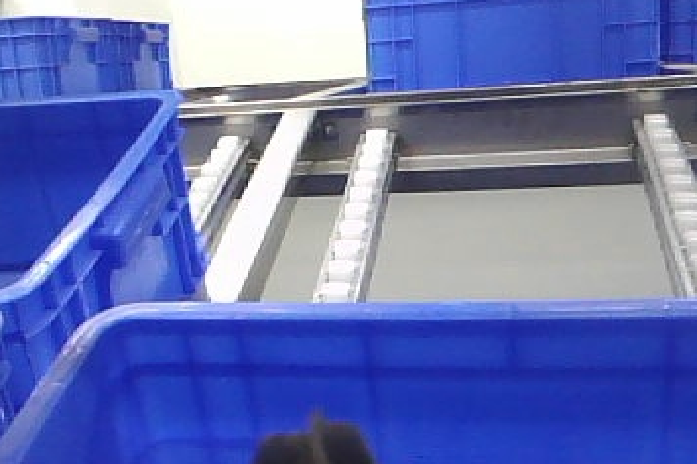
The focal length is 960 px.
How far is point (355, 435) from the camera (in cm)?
10.9
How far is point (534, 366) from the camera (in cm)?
45.3
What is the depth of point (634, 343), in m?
0.437
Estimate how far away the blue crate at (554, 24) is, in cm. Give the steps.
Physical span ≈ 39.6 cm
Edge pixels: (368, 38), (656, 18)
Span in the image = sqrt((656 - 368)^2 + (38 - 18)^2) = 289 px
Depth = focal length * physical span / span in the image = 960 * 39.6 / 289 = 131.5 cm
